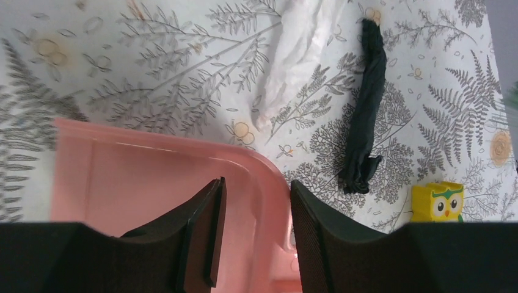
Which direction, right or left from the camera's perspective, does the yellow owl cube located at (437,198) travel if someone pushes it directly away from the pink dustpan? right
Would shoving the yellow owl cube located at (437,198) leftward bring it closer to the middle of the picture? yes
If the yellow owl cube located at (437,198) gets picked up only if it is not closer to the camera than the pink dustpan, does the yellow owl cube located at (437,198) get picked up? yes
If a photographer sorted just the pink dustpan and the yellow owl cube located at (437,198) into near and far layers, would the yellow owl cube located at (437,198) go in the background or the foreground? the background
Was the camera aimed too far left to have the pink dustpan centred? no
